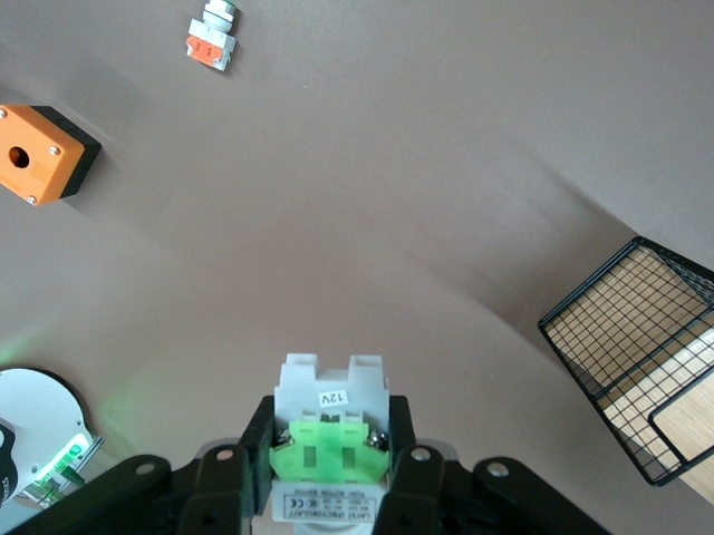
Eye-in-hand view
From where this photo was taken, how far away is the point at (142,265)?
54.4cm
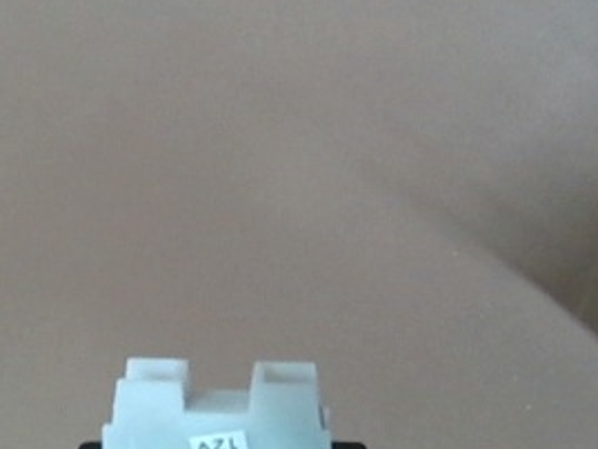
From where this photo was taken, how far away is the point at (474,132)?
52.0cm
